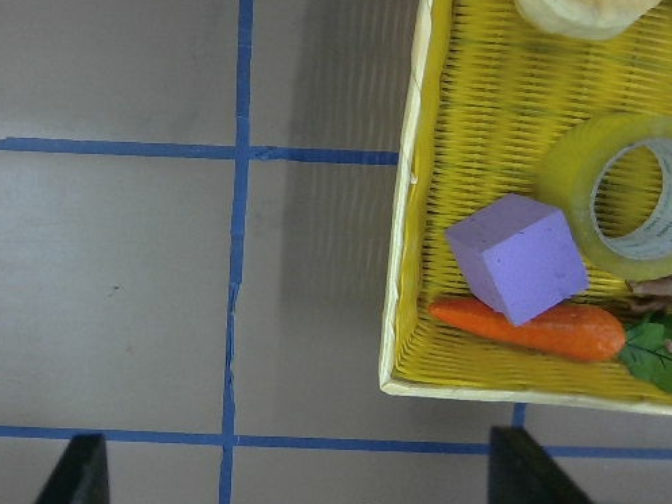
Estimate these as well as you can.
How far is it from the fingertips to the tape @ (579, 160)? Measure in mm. 355 mm
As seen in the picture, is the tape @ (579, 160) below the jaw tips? no
